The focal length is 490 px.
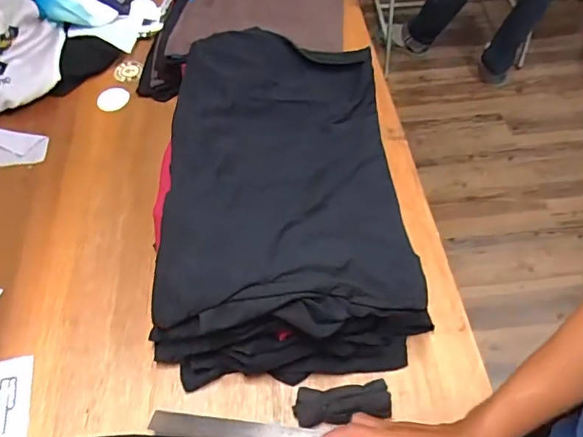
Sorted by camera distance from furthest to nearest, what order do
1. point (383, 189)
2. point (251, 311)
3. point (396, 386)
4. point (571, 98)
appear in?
point (571, 98)
point (383, 189)
point (396, 386)
point (251, 311)

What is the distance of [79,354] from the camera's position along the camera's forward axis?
2.336 feet

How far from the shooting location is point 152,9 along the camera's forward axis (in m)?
1.14

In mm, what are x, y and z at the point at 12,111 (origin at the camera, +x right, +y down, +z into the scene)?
(-567, -219, 976)

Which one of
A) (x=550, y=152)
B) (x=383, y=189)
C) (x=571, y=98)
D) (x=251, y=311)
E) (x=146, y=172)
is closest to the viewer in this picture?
(x=251, y=311)

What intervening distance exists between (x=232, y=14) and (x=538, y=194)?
1.37m

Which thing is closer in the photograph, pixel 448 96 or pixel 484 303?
pixel 484 303

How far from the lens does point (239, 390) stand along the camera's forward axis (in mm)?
688

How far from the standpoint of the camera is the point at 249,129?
797mm

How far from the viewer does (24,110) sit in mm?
980

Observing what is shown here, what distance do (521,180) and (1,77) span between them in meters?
1.75

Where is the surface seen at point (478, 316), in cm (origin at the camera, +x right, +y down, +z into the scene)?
(59.0, 31.0, 154.8)

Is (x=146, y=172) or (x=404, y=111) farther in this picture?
(x=404, y=111)

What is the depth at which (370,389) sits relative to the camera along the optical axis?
65.4cm

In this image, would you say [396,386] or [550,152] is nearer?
[396,386]

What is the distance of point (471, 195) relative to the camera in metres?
1.86

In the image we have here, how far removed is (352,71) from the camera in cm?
84.8

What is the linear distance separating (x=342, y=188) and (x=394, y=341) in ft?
0.79

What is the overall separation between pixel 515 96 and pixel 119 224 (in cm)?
194.0

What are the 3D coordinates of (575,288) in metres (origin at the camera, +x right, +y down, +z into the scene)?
(0.917, 0.226, 1.589)

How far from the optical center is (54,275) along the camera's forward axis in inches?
31.88

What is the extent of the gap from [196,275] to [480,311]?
3.950 ft

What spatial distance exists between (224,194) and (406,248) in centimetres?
27.8
